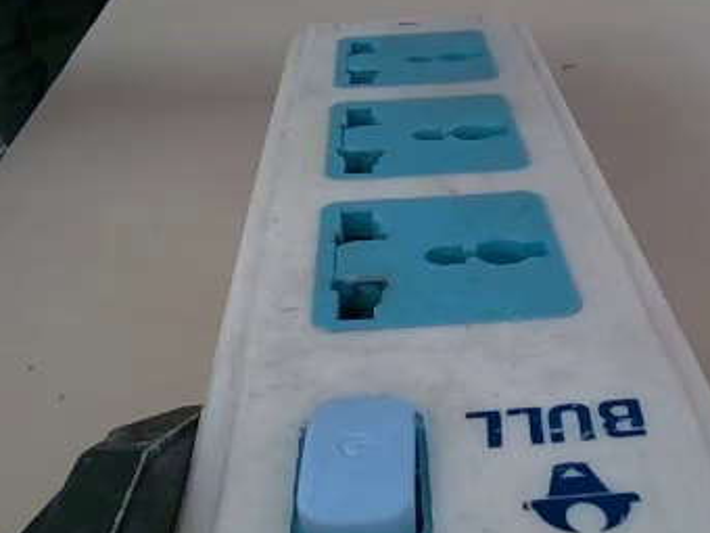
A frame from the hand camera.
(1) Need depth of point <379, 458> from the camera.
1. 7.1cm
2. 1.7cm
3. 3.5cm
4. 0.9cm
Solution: 1.
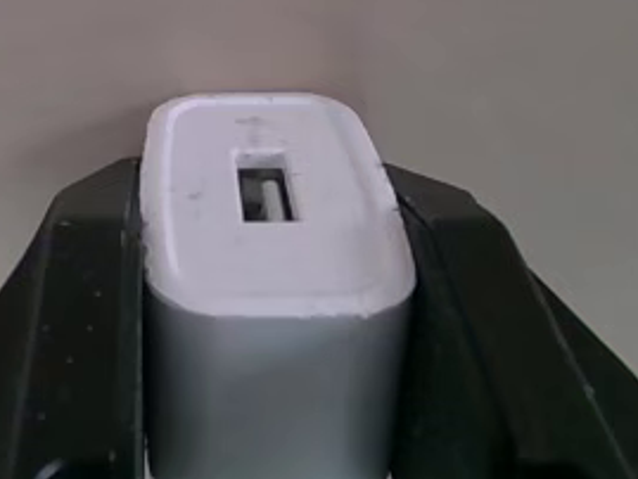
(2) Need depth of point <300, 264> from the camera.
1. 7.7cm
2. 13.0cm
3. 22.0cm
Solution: 1.
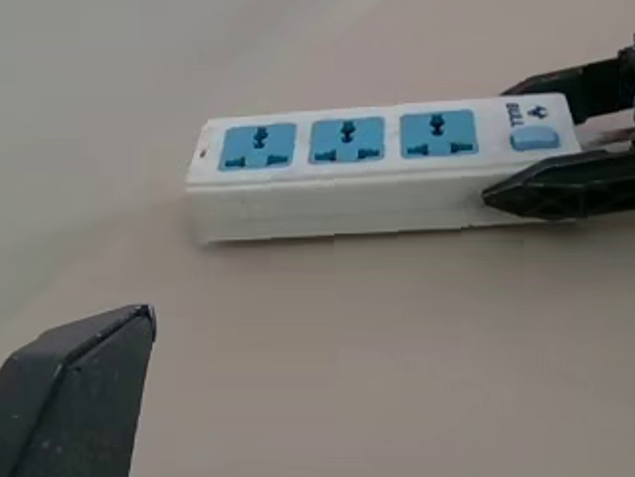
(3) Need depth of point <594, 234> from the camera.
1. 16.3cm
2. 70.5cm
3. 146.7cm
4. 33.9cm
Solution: 4.
